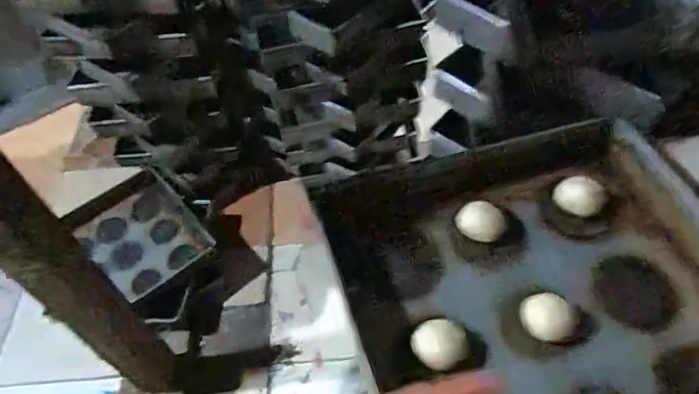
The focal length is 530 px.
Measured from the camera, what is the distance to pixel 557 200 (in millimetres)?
664

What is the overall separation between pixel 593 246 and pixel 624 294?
66 mm

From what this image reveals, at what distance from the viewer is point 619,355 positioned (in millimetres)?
532

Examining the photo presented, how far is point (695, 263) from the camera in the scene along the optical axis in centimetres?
60.2

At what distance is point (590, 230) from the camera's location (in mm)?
646

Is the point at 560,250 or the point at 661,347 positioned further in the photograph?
the point at 560,250

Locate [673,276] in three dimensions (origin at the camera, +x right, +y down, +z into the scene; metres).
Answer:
(0.368, 0.090, 0.600)

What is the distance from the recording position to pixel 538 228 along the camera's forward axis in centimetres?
64.7

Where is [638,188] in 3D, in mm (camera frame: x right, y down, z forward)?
(354, -10, 646)

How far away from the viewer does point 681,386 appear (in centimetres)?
51.7

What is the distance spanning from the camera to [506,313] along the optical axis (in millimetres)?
586

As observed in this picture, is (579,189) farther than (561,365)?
Yes

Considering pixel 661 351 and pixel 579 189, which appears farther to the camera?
pixel 579 189

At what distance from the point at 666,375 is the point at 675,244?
16.6 cm

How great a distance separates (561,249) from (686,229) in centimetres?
14.4

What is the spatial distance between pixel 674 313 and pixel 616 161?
19.6 cm

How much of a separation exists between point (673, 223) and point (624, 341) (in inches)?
6.94

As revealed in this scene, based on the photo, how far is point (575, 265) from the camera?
631 millimetres

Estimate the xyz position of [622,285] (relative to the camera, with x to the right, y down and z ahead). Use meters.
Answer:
(0.316, 0.102, 0.610)

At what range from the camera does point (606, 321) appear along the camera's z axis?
575 millimetres

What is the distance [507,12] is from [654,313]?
46.1cm
